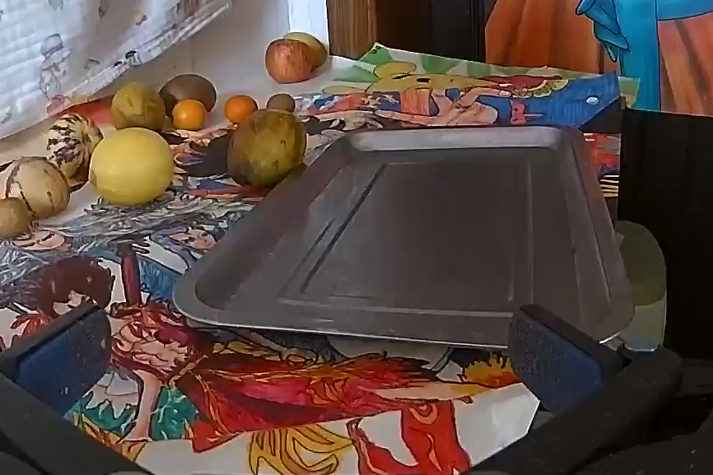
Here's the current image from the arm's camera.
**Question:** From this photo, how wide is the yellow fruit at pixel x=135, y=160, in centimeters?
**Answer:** 5.6 cm.

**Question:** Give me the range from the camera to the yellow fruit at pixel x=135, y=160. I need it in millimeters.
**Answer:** 391 mm.

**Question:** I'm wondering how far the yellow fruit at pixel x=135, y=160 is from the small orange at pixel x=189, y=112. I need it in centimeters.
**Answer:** 20.2 cm.

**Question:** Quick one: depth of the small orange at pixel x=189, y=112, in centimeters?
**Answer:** 58.8 cm.

